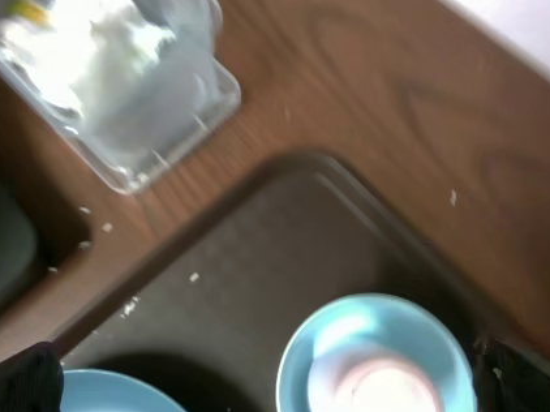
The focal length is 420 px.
Q1. If the wrist turned the camera toward the small light blue bowl at (379, 320), would it be turning left or right?
A1. Right

Q2. Which half of the photo would a careless crop have to discard to lose the part of the small light blue bowl at (379, 320), right or left?
A2. Right

